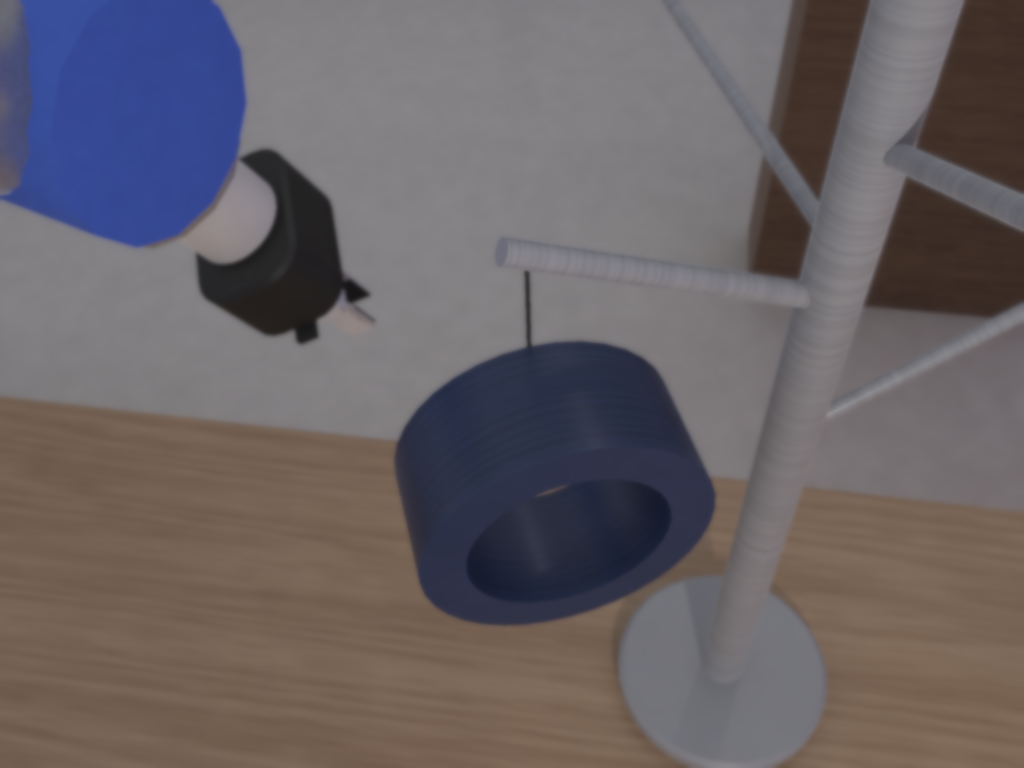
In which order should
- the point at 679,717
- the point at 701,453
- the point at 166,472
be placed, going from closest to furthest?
the point at 679,717
the point at 166,472
the point at 701,453

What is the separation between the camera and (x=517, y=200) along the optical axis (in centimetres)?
232.0

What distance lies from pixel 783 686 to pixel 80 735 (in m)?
0.420

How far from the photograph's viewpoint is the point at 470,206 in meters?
2.312

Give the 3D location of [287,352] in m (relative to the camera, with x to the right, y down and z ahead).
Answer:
(-0.453, -0.064, 2.035)

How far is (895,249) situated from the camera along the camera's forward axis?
6.359 ft

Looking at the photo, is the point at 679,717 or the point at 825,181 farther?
the point at 679,717

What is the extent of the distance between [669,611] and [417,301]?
155.0 cm

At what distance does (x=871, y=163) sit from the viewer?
310mm

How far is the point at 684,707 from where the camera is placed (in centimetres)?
58.9

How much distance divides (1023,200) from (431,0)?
113.61 inches

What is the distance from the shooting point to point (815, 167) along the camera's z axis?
182.7cm

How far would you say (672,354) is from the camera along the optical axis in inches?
78.68

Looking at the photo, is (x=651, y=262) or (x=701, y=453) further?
(x=701, y=453)

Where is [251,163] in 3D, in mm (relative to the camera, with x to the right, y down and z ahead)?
(-136, -115, 527)

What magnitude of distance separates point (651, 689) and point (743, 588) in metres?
0.119

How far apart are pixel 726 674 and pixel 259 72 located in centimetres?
247.0

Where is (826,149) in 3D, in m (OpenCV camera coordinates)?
(0.560, -0.417, 1.794)

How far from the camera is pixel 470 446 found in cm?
33.1

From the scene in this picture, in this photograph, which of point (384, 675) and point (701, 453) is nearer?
point (384, 675)

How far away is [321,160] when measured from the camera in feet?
8.008

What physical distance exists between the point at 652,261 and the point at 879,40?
0.094m

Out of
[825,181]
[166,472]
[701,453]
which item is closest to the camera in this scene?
[825,181]
